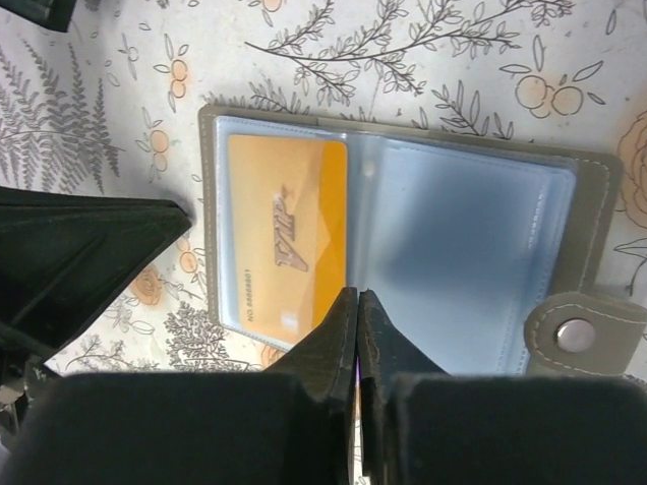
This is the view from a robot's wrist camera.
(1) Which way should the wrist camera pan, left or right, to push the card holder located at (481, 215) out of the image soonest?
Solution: left
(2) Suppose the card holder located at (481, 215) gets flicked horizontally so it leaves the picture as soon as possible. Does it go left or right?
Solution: right
